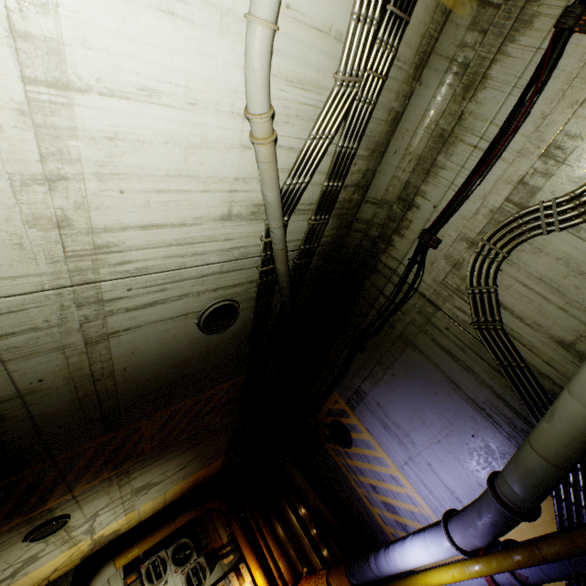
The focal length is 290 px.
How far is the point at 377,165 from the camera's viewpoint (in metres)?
5.23

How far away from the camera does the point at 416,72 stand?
14.2ft

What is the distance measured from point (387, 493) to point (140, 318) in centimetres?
733

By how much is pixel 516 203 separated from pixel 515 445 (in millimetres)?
3926

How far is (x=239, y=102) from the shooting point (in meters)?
3.14

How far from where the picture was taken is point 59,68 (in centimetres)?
222

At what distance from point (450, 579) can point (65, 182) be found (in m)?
8.16

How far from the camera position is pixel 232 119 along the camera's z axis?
322 cm

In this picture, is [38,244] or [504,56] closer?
[38,244]

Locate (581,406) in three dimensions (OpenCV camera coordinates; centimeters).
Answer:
(314, 124, 319)

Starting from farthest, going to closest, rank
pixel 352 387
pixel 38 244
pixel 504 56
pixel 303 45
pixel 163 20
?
pixel 352 387
pixel 504 56
pixel 303 45
pixel 38 244
pixel 163 20

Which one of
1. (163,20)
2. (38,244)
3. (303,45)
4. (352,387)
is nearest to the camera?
(163,20)

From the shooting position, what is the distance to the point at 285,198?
4.26m

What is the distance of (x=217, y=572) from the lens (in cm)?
1062

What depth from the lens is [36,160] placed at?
8.16ft

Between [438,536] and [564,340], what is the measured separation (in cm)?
389

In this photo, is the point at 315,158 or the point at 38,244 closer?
the point at 38,244

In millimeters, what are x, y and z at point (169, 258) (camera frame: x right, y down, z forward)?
(-1654, -461, 3936)

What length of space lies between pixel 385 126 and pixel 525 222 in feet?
8.23

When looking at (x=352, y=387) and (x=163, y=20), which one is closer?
(x=163, y=20)

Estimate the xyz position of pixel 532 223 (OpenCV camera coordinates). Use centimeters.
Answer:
(332, -96, 407)

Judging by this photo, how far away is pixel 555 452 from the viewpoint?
3455mm

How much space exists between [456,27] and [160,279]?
548 centimetres
